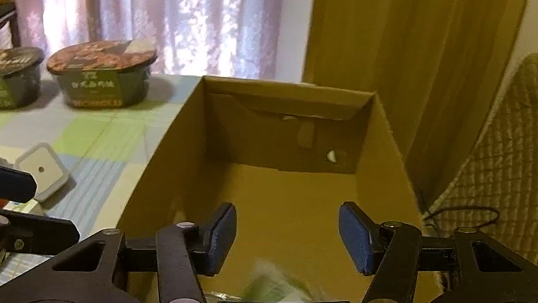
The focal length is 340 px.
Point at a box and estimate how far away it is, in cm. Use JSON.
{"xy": [287, 152], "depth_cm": 43.9}
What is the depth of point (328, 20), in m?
0.626
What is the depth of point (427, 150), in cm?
82.0
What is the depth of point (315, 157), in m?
0.442
